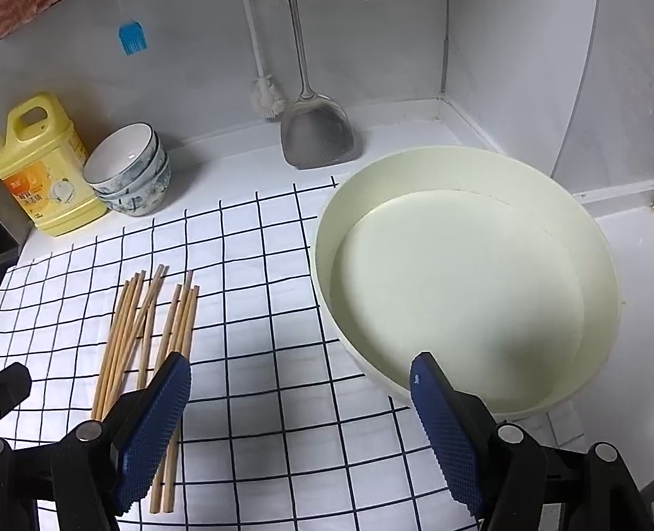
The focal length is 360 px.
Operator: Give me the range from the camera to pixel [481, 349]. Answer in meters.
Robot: 0.287 m.
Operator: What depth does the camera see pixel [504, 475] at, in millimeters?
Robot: 62 mm.
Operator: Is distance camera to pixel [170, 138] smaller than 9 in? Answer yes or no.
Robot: No.
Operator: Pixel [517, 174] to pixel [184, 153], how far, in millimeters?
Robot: 458 mm.
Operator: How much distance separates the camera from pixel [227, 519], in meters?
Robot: 0.232 m.
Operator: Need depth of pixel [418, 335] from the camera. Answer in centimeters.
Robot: 30.2 cm.
